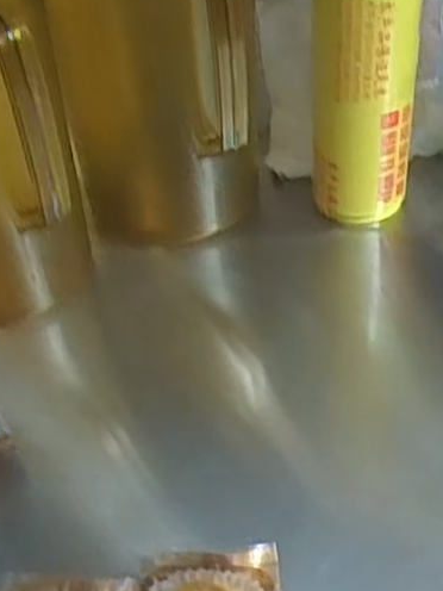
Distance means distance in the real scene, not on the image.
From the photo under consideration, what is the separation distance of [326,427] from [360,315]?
0.459ft

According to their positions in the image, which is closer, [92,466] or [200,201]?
[200,201]

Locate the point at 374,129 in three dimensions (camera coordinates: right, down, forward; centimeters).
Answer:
(13.3, -14.4, 69.9)

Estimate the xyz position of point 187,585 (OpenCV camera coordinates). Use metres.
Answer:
(-0.018, 0.157, 0.436)

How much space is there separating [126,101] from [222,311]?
22.1cm

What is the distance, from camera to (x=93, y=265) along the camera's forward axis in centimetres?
76.6

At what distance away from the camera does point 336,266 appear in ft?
2.63

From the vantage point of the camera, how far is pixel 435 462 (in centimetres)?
88.9

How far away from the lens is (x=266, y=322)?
0.82 meters

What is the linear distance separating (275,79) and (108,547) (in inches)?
20.52

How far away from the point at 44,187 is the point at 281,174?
0.32 meters

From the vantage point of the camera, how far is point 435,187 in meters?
0.83

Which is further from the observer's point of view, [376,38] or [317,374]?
[317,374]

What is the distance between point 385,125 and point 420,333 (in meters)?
0.24

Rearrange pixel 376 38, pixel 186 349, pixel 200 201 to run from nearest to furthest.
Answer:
1. pixel 376 38
2. pixel 200 201
3. pixel 186 349

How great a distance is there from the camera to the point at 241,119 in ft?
2.10

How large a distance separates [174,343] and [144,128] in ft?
0.71

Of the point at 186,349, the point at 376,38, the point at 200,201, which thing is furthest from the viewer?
the point at 186,349

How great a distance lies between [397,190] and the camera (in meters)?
0.75

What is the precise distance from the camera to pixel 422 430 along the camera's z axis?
87.6 centimetres

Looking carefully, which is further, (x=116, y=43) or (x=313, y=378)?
(x=313, y=378)

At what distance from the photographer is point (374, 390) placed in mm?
860

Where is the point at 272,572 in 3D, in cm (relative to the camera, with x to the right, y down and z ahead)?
(2.9, 15.7, 45.3)
